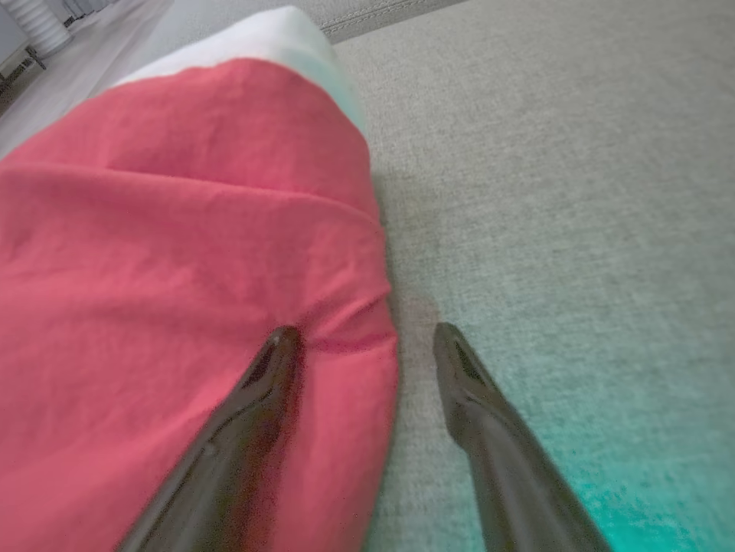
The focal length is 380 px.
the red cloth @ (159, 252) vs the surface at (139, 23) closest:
the red cloth @ (159, 252)
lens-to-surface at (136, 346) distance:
10.3 centimeters
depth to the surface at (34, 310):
10.5 centimeters
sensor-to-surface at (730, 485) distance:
7.0 centimeters
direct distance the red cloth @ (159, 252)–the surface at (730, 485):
14.8 centimeters
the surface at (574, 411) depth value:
8.5 centimeters
